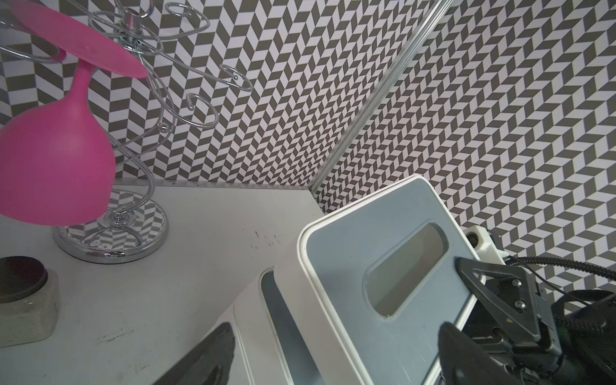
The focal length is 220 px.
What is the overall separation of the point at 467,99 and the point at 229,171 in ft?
2.253

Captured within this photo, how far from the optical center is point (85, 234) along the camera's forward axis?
1.161 feet

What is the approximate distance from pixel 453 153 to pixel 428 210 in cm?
49.3

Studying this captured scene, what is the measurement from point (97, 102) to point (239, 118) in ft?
0.812

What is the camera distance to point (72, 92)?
18.6 centimetres

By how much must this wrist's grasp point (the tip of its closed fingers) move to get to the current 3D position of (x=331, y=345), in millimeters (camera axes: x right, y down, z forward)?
(5, 23, 23)

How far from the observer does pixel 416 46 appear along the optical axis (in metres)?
0.637

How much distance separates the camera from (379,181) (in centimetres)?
75.8

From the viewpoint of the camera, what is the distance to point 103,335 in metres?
0.307

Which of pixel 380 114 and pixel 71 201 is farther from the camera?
pixel 380 114

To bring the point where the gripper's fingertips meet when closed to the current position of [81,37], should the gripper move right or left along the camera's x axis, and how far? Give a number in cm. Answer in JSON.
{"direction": "left", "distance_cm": 19.5}

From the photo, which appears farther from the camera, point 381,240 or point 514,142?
point 514,142

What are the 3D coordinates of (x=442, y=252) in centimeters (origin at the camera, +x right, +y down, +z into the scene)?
(11.4, 4.4, 20.5)

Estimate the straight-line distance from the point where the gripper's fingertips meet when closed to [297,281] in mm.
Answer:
36

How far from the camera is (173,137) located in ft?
1.574

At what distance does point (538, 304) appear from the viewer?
0.197m

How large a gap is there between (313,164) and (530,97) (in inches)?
24.39

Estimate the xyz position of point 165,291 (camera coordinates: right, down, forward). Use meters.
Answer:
(-0.282, 0.147, 0.383)

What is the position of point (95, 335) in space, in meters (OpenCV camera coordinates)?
(-0.321, 0.174, 0.302)

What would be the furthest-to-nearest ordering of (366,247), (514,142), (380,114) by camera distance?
(380,114) > (514,142) > (366,247)

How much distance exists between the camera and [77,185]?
216 mm

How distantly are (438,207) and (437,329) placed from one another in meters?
0.115

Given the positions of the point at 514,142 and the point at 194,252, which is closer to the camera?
the point at 194,252

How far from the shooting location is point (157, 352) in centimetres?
32.7

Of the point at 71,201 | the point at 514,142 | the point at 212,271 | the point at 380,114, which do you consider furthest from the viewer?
the point at 380,114

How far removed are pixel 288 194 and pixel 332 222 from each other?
680 millimetres

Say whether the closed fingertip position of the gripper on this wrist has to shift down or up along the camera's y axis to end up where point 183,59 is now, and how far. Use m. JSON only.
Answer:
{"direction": "up", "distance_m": 0.295}
